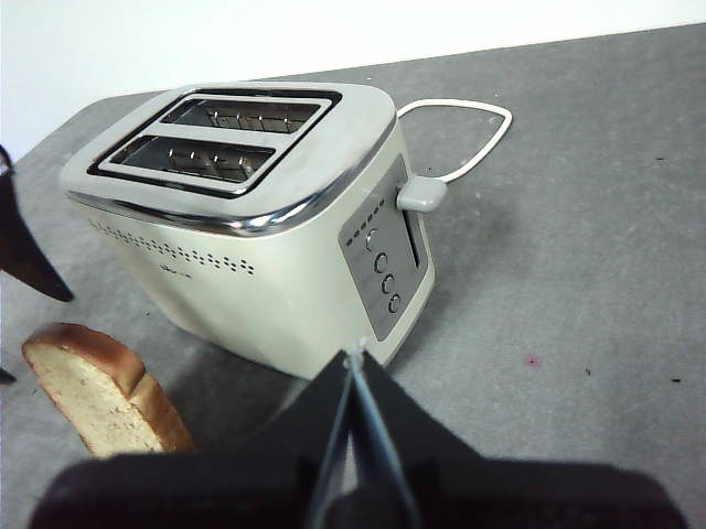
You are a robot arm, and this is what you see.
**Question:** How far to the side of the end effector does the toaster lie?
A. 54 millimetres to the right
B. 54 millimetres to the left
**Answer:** B

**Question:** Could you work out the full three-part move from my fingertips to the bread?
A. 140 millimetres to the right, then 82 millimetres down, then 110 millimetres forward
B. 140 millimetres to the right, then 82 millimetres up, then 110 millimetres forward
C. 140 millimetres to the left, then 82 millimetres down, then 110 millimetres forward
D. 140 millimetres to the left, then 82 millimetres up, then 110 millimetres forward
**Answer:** C

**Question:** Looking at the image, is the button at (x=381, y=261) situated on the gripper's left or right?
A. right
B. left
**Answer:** A

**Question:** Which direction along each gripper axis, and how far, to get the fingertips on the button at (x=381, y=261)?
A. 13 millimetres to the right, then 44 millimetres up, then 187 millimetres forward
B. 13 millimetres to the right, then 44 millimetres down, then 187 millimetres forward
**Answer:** B

